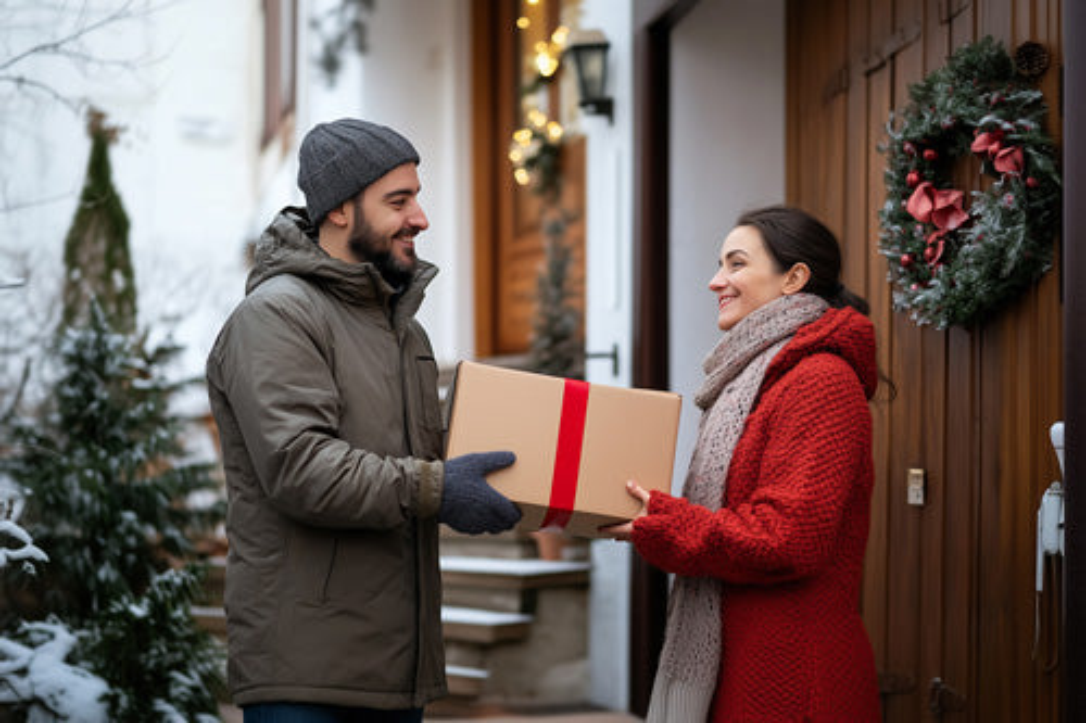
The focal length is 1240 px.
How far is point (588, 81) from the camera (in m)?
4.664
